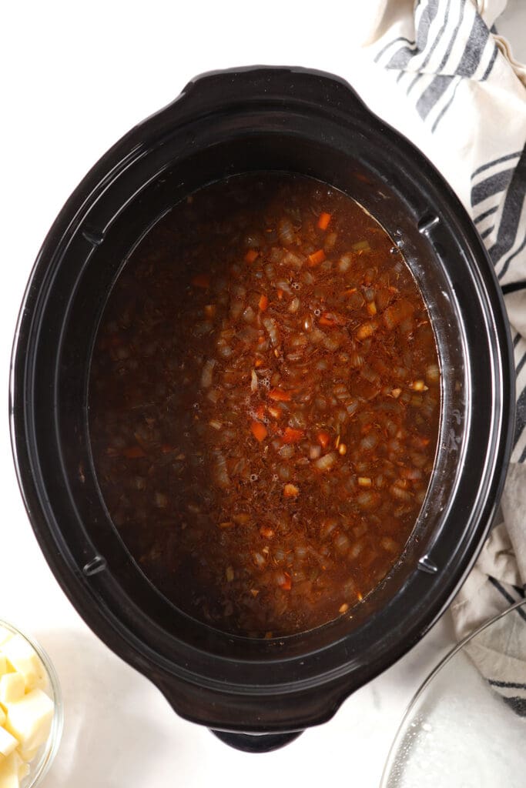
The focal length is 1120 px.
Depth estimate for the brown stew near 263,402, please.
approximately 61.2 cm
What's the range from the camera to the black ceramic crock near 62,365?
approximately 59.6 cm
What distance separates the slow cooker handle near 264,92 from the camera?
approximately 57.0 cm
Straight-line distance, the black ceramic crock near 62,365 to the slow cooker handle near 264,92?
approximately 17.7 cm
